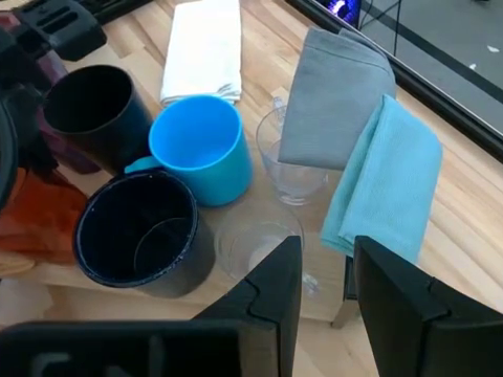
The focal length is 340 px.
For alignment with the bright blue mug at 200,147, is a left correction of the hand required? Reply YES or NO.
YES

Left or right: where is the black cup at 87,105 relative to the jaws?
That's left.

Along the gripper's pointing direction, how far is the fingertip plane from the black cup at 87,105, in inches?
I'd say 9.1 inches.

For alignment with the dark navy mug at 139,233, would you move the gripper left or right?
Confirmed: left.

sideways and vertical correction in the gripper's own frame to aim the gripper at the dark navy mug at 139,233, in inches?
Move 7.0 inches left and 4.4 inches down.

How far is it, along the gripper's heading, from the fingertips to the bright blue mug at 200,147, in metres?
Close to 0.273 metres.

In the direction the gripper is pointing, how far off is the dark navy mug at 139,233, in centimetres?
Close to 22.1 centimetres.

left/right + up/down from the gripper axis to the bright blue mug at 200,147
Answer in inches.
Go 4.7 inches left and 1.2 inches down.

